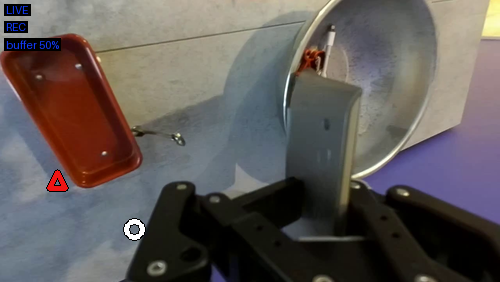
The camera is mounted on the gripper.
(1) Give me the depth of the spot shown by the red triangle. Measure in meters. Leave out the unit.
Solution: 0.235
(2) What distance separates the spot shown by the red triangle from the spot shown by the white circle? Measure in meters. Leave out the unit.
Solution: 0.086
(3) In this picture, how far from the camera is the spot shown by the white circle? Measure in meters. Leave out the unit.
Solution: 0.284
